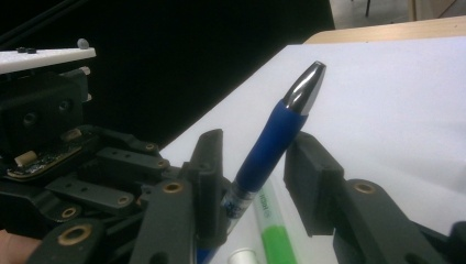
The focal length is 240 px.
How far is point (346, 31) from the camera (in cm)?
52.5
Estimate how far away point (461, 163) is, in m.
0.20
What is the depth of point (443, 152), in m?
0.21
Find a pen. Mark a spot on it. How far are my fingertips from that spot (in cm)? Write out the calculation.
Where the fingertips would meet: at (251, 146), depth ≈ 11.2 cm
Pen: at (274, 233), depth ≈ 21.6 cm
Ahead = object depth - fingertip depth = 21.6 - 11.2 = 10.4 cm
Right of the fingertips ≈ 2.9 cm
Down from the fingertips ≈ 8.6 cm
Straight-line distance = √(ahead² + right² + down²) = √(10.4² + 2.9² + 8.6²) = 13.8 cm
